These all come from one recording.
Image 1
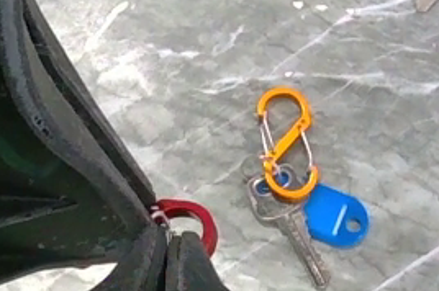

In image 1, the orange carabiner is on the right.
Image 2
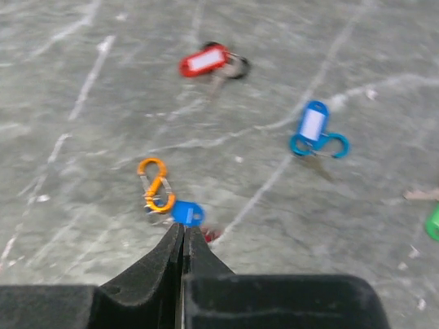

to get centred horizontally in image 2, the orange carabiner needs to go right.
